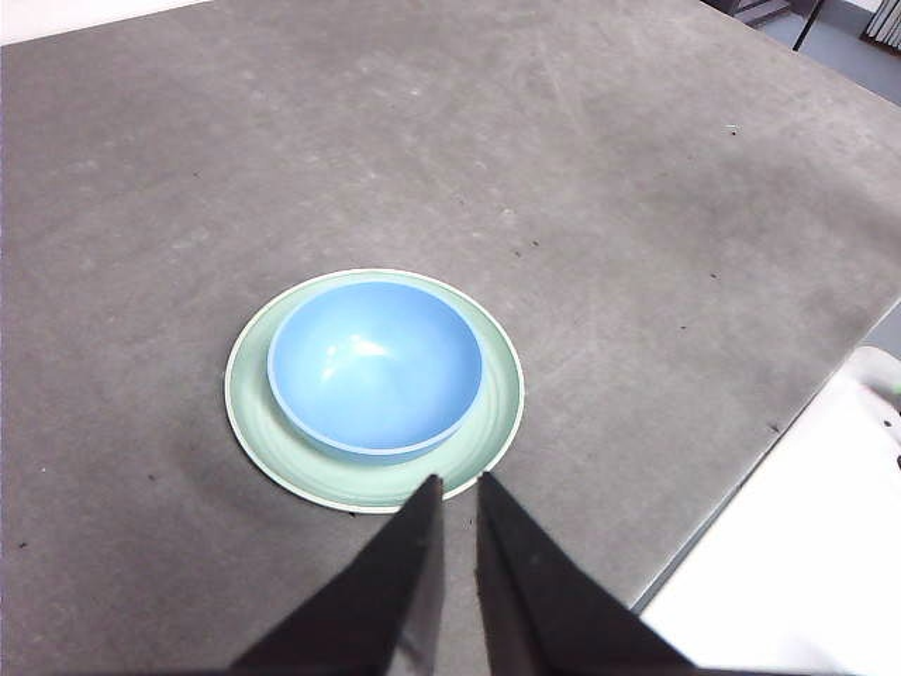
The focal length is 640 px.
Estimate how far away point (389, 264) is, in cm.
53.9
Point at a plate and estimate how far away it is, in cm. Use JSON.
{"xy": [342, 485], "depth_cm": 40.5}
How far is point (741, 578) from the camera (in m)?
0.41
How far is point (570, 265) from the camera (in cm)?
56.8
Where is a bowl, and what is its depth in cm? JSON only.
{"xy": [373, 362], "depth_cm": 47.1}
